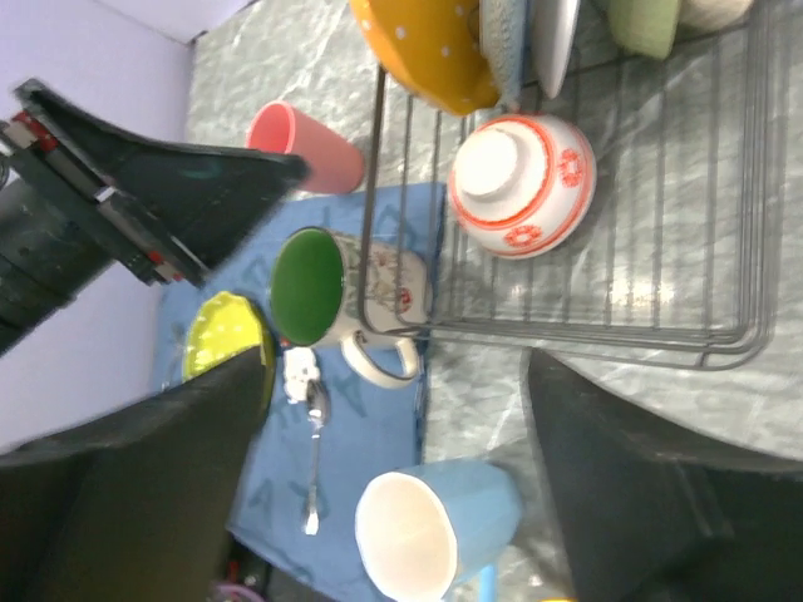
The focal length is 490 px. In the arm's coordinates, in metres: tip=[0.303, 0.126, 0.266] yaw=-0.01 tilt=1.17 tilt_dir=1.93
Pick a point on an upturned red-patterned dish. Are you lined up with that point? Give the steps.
Upturned red-patterned dish: pixel (521, 187)
Spot straight below the gripper: (645, 368)
Gap right in the image ≈ -0.049 m
Gap up in the image ≈ 0.121 m
Image right, in the arm's axes = (cos(yaw), sin(yaw)) = (cos(-0.01), sin(-0.01)) = (1.000, -0.010)
Image up, in the arm's axes = (-sin(yaw), cos(yaw)) = (0.010, 1.000)
Move = gap right × image right + gap up × image up = -0.049 × (1.000, -0.010) + 0.121 × (0.010, 1.000) = (-0.048, 0.121) m
Goal = tip + move = (0.303, 0.126) + (-0.048, 0.121) = (0.255, 0.247) m
Distance to move = √((-0.048)² + 0.121²) = 0.130 m
Lined up (within 0.02 m)? 0.130 ≥ 0.02, so no
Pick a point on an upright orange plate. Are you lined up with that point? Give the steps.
Upright orange plate: pixel (427, 43)
Spot straight below the gripper: (645, 368)
Gap right in the image ≈ -0.088 m
Gap up in the image ≈ 0.218 m
Image right, in the arm's axes = (cos(yaw), sin(yaw)) = (cos(-0.01), sin(-0.01)) = (1.000, -0.010)
Image up, in the arm's axes = (-sin(yaw), cos(yaw)) = (0.010, 1.000)
Move = gap right × image right + gap up × image up = -0.088 × (1.000, -0.010) + 0.218 × (0.010, 1.000) = (-0.086, 0.219) m
Goal = tip + move = (0.303, 0.126) + (-0.086, 0.219) = (0.217, 0.345) m
Distance to move = √((-0.086)² + 0.219²) = 0.235 m
Lined up (within 0.02 m)? 0.235 ≥ 0.02, so no
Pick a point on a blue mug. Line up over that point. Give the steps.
Blue mug: pixel (433, 528)
Spot straight below the gripper: (645, 368)
Gap right in the image ≈ -0.137 m
Gap up in the image ≈ -0.116 m
Image right, in the arm's axes = (cos(yaw), sin(yaw)) = (cos(-0.01), sin(-0.01)) = (1.000, -0.010)
Image up, in the arm's axes = (-sin(yaw), cos(yaw)) = (0.010, 1.000)
Move = gap right × image right + gap up × image up = -0.137 × (1.000, -0.010) + (-0.116) × (0.010, 1.000) = (-0.138, -0.115) m
Goal = tip + move = (0.303, 0.126) + (-0.138, -0.115) = (0.165, 0.011) m
Distance to move = √((-0.138)² + (-0.115)²) = 0.180 m
Already lined up (within 0.02 m)? 0.180 ≥ 0.02, so no
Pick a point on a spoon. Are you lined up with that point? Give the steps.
Spoon: pixel (311, 465)
Spot straight below the gripper: (645, 368)
Gap right in the image ≈ -0.350 m
Gap up in the image ≈ -0.104 m
Image right, in the arm's axes = (cos(yaw), sin(yaw)) = (cos(-0.01), sin(-0.01)) = (1.000, -0.010)
Image up, in the arm's axes = (-sin(yaw), cos(yaw)) = (0.010, 1.000)
Move = gap right × image right + gap up × image up = -0.350 × (1.000, -0.010) + (-0.104) × (0.010, 1.000) = (-0.351, -0.100) m
Goal = tip + move = (0.303, 0.126) + (-0.351, -0.100) = (-0.048, 0.026) m
Distance to move = √((-0.351)² + (-0.100)²) = 0.365 m
Lined up (within 0.02 m)? 0.365 ≥ 0.02, so no
